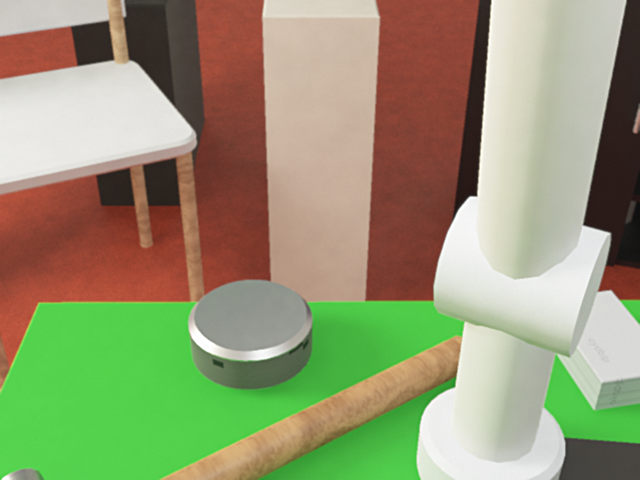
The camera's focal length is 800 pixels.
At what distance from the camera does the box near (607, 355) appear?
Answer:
1.7 ft
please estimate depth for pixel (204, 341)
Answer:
1.7 ft
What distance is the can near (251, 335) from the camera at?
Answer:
1.7 ft
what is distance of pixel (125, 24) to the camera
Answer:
5.9 ft
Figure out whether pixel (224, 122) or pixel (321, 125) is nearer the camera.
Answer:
pixel (321, 125)
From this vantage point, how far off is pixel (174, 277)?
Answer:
6.0 ft
